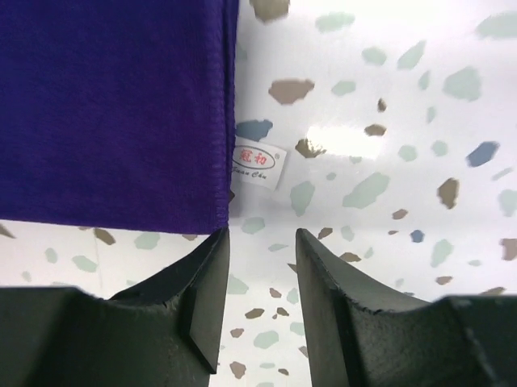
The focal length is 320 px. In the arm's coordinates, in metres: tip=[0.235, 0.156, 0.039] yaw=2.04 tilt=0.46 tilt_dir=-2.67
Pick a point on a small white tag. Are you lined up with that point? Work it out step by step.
Small white tag: pixel (257, 160)
Spot straight below the gripper: (262, 206)
Error right in the picture ≈ -0.003 m
Error up in the picture ≈ 0.028 m
Picture right, in the arm's axes = (cos(yaw), sin(yaw)) = (cos(2.04), sin(2.04)) = (-0.452, 0.892)
Picture up, in the arm's axes = (-sin(yaw), cos(yaw)) = (-0.892, -0.452)
Move = error right × picture right + error up × picture up = -0.003 × (-0.452, 0.892) + 0.028 × (-0.892, -0.452) = (-0.024, -0.015) m
Target = tip + move = (0.235, 0.156) + (-0.024, -0.015) = (0.211, 0.141) m
Length of the move = √((-0.024)² + (-0.015)²) = 0.028 m
Lined up (within 0.02 m)? 0.028 ≥ 0.02, so no
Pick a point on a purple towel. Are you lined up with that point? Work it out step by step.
Purple towel: pixel (117, 121)
Spot straight below the gripper: (262, 206)
Error right in the picture ≈ -0.070 m
Error up in the picture ≈ 0.049 m
Picture right, in the arm's axes = (cos(yaw), sin(yaw)) = (cos(2.04), sin(2.04)) = (-0.452, 0.892)
Picture up, in the arm's axes = (-sin(yaw), cos(yaw)) = (-0.892, -0.452)
Move = error right × picture right + error up × picture up = -0.070 × (-0.452, 0.892) + 0.049 × (-0.892, -0.452) = (-0.012, -0.085) m
Target = tip + move = (0.235, 0.156) + (-0.012, -0.085) = (0.223, 0.071) m
Length of the move = √((-0.012)² + (-0.085)²) = 0.086 m
Lined up (within 0.02 m)? 0.086 ≥ 0.02, so no
